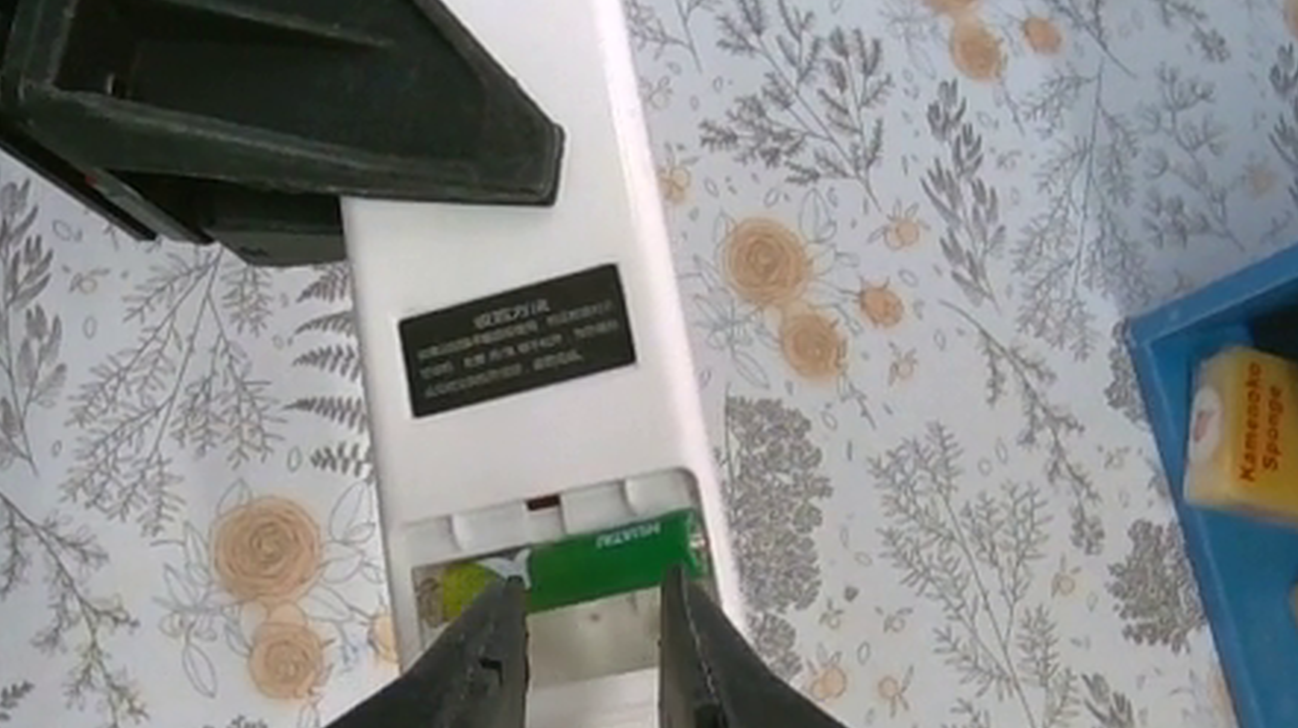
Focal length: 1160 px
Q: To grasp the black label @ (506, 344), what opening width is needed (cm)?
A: Maybe 1.6cm.
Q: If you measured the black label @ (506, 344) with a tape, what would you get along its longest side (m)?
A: Probably 0.036m.
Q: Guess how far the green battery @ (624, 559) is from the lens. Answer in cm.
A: It's roughly 17.3cm from the lens.
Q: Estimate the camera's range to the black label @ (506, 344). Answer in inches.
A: 7.1in from the camera.
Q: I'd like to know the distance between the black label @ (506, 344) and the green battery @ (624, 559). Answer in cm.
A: Estimated: 3.8cm.
